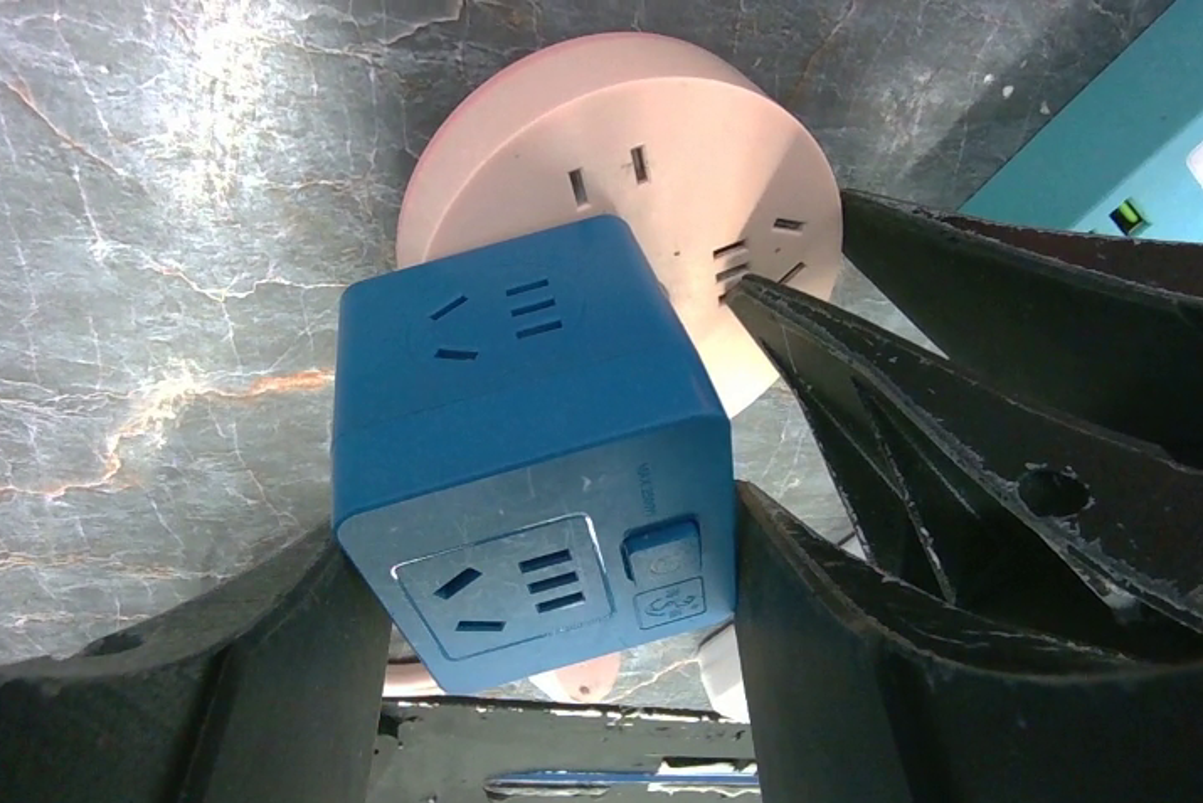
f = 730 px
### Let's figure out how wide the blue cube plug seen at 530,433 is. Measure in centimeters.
5.5

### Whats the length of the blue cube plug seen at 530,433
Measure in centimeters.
7.8

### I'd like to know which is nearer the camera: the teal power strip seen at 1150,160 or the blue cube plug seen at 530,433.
blue cube plug

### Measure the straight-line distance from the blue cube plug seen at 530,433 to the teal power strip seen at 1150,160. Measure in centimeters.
16.2

